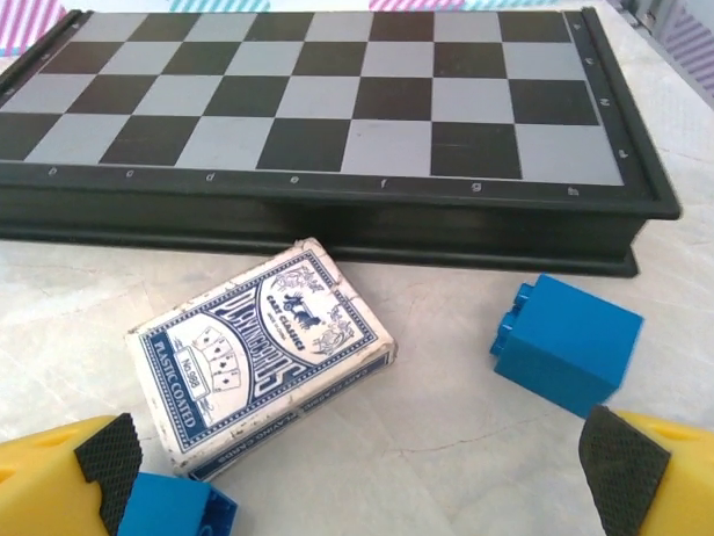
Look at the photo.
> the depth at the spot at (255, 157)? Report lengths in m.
The spot at (255, 157) sits about 0.214 m away.
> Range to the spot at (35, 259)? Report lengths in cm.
23.7 cm, roughly.
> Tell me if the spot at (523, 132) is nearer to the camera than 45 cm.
yep
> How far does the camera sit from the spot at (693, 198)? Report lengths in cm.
24.1 cm.
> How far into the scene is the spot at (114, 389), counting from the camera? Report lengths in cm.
Roughly 18.9 cm from the viewpoint.
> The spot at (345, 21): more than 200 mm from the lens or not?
yep
